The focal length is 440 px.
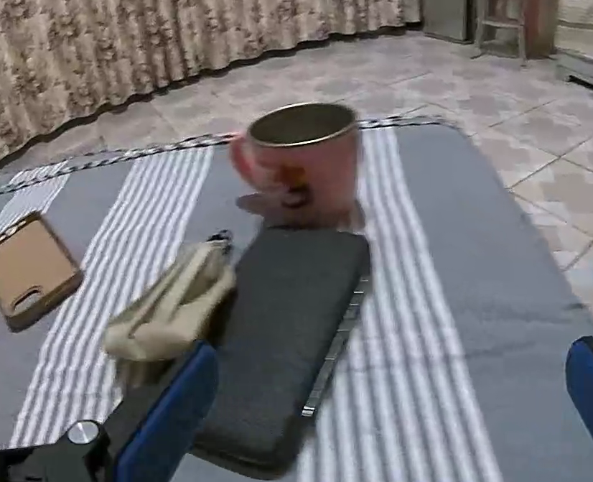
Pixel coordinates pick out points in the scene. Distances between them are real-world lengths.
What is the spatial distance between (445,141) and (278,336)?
0.257 m

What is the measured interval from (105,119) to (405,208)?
7.190 ft

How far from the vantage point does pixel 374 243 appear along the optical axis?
289 millimetres

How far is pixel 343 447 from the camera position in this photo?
18.2cm

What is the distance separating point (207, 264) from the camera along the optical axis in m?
0.247

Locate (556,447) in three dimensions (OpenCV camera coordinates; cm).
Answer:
(10.9, 9.5, 15.5)

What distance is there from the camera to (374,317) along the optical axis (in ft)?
0.783

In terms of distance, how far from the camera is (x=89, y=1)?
5.901 feet

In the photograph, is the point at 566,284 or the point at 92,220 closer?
the point at 566,284

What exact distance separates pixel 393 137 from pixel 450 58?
2.079m

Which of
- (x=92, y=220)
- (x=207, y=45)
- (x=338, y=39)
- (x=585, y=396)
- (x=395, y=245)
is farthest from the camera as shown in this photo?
(x=338, y=39)

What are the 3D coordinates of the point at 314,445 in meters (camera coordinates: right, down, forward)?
(0.005, 0.092, 0.186)

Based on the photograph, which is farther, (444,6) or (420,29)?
(420,29)

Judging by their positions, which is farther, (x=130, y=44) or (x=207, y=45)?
(x=207, y=45)

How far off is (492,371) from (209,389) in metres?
0.150

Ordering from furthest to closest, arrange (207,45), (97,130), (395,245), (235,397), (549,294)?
1. (207,45)
2. (97,130)
3. (395,245)
4. (549,294)
5. (235,397)

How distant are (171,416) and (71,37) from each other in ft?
7.671

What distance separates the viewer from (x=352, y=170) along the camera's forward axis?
0.292m

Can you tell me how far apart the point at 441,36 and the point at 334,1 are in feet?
2.379

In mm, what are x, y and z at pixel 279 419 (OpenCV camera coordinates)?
(-10, 78, 184)

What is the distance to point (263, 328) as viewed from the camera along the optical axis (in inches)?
8.93

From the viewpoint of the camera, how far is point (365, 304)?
0.812ft

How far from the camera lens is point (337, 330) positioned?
0.222 m
